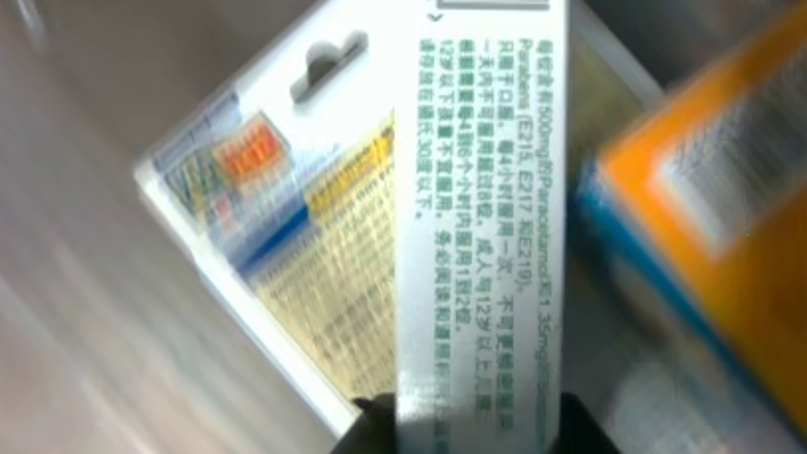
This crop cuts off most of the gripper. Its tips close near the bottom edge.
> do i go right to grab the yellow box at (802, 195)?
Yes.
